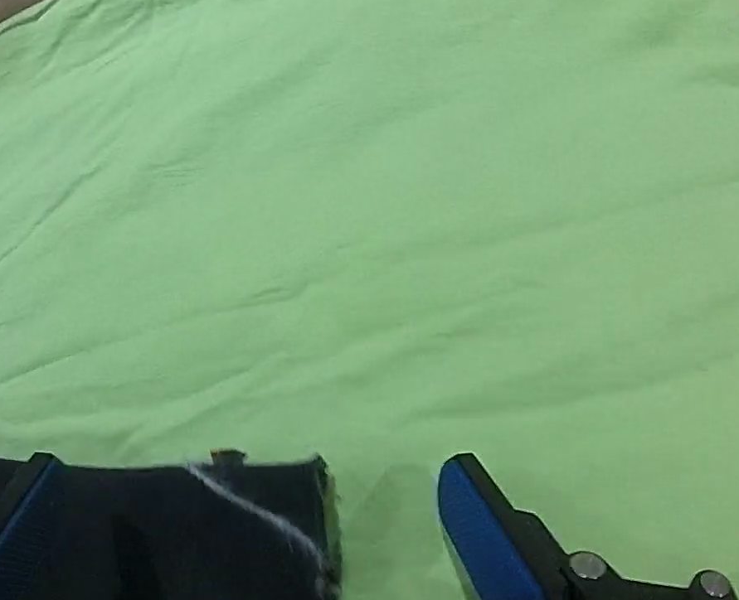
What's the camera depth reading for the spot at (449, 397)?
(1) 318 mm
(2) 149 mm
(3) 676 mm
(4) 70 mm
2
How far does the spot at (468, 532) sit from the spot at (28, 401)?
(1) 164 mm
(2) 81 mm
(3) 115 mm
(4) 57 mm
1
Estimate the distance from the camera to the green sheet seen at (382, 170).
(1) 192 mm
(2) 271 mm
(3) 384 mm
1
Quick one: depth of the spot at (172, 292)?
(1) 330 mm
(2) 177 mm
2
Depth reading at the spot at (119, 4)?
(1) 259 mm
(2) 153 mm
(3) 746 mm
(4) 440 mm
1
